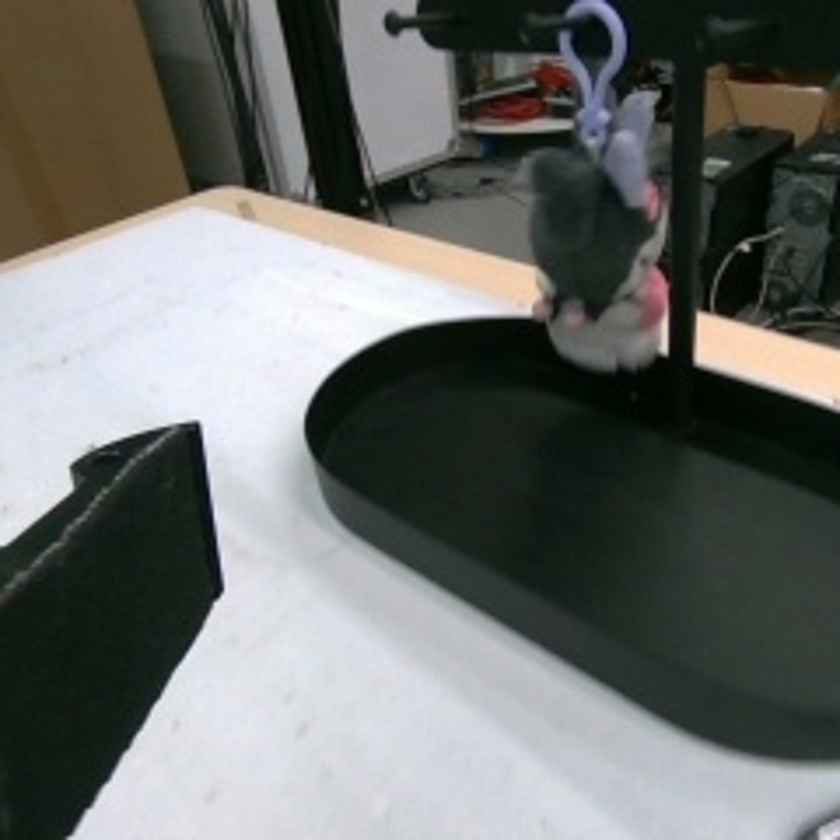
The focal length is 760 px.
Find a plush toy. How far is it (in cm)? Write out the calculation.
Pixel: (600, 218)
Edges: (529, 236), (662, 229)
Span in pixels = √((662 − 529)² + (236 − 229)²) = 133 px
Real span ≈ 5.4 cm
Depth = focal length × real span ÷ span in pixels = 760 × 5.4 ÷ 133 = 30.9 cm
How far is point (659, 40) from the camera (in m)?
0.259
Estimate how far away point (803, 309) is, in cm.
173.0
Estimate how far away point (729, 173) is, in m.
1.557
